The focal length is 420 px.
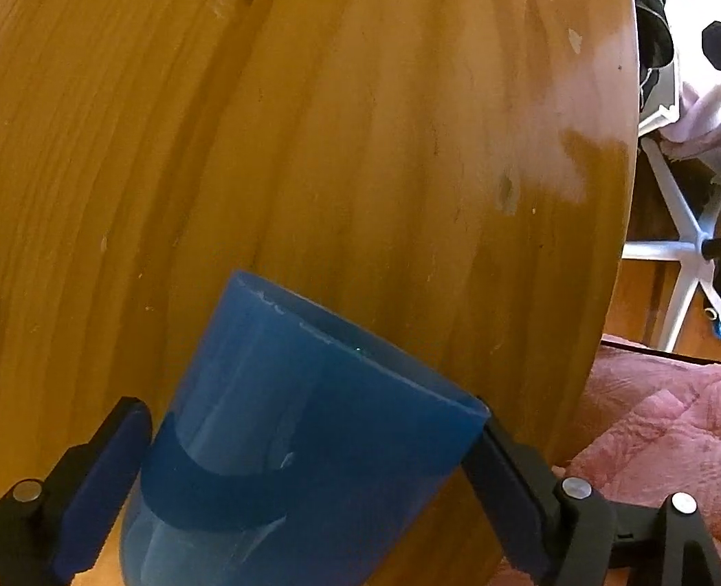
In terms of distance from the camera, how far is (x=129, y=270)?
127mm

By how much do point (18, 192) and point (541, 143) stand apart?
201 millimetres

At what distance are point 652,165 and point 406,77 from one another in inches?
37.26

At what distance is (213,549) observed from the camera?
7.3cm

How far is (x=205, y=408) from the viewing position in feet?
0.258

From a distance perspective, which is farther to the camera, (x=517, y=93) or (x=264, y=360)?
(x=517, y=93)

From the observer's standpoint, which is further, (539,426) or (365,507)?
(539,426)

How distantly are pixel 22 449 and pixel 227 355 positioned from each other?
13.0 cm

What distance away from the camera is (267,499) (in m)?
0.071

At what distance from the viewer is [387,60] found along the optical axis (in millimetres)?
133

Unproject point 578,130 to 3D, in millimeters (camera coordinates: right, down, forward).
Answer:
(87, -61, 140)

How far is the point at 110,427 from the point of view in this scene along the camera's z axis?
82mm

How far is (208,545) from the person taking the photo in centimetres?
7.3

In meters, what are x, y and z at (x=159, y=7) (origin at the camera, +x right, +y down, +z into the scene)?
(-0.075, -0.114, 0.125)

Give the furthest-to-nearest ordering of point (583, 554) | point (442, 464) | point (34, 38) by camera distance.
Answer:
1. point (34, 38)
2. point (442, 464)
3. point (583, 554)

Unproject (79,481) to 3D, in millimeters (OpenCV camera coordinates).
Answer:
(-54, 38, 63)

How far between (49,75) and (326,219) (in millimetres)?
133

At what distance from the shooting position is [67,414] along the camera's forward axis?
0.125 m

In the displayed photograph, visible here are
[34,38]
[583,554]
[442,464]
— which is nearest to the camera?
[583,554]

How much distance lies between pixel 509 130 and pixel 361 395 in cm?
11.4

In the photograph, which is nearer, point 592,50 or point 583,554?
point 583,554

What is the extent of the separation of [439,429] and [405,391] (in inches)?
0.50

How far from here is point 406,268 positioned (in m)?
0.135
